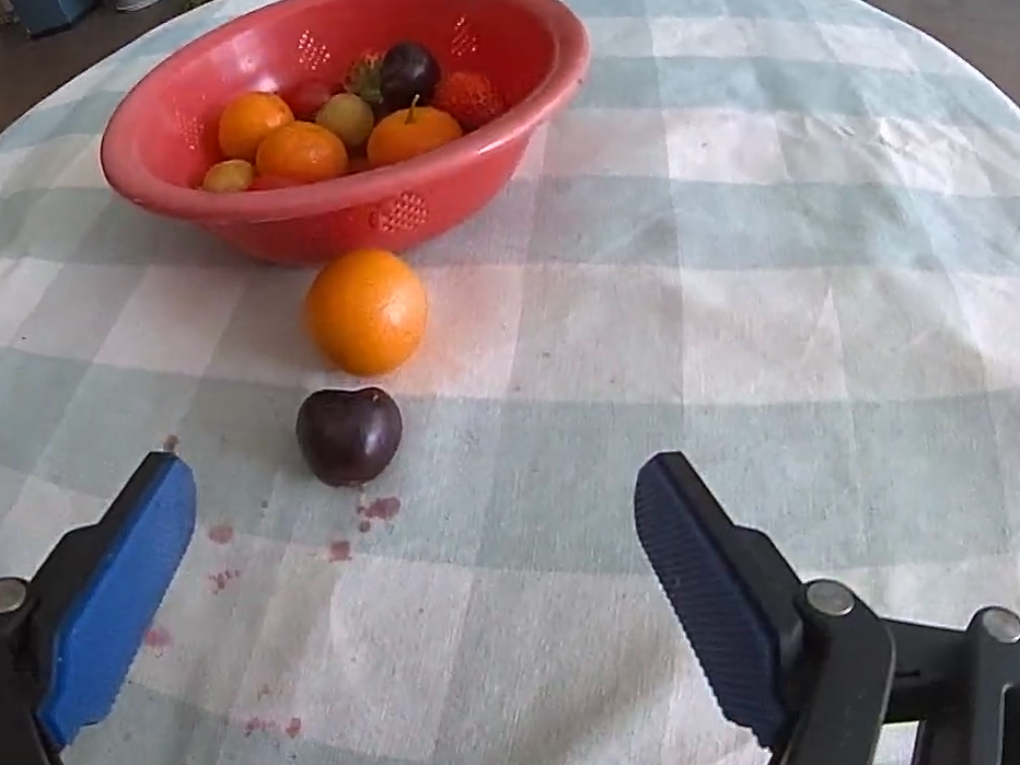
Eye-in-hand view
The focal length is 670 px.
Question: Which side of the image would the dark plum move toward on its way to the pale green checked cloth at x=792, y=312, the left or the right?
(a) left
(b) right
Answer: b

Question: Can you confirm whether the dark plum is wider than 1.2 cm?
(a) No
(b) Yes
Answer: b

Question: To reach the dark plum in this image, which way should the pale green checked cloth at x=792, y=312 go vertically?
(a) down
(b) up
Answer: a

